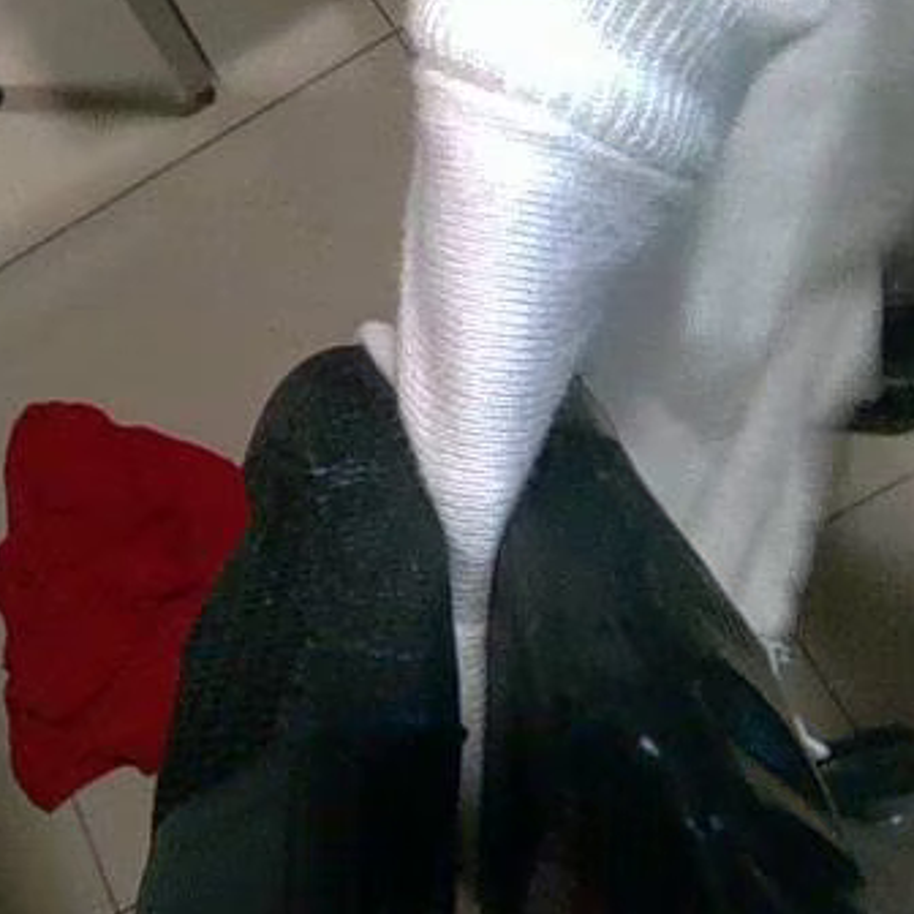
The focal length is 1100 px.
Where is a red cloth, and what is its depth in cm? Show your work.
Position in the image: (123, 515)
Edge pixels: (20, 783), (145, 432)
Apparent size = sqrt((145 - 20)**2 + (783 - 432)**2) = 373 px
Actual size ~ 30.4 cm
Distance from the camera = focal length * actual size / apparent size = 1100 * 30.4 / 373 = 89.7 cm
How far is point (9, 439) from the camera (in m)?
0.985
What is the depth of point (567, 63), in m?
0.061
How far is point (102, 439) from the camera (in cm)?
96.4
